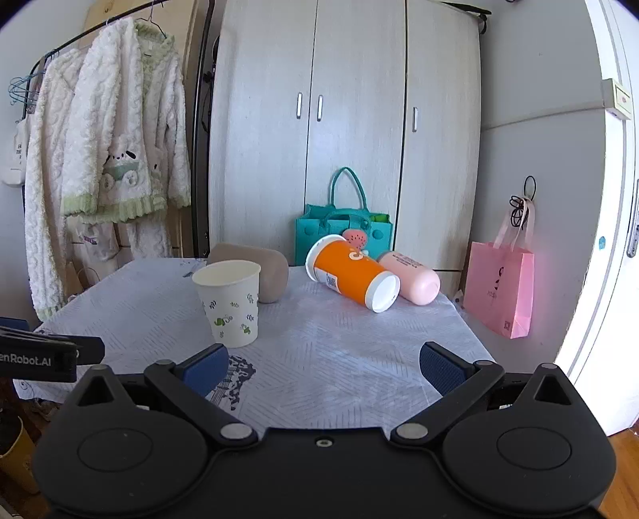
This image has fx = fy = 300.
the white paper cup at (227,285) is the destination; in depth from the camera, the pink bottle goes closer
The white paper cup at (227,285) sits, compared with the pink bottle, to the left in the photo.
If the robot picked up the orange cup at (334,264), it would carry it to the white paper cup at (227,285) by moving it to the left in the frame.
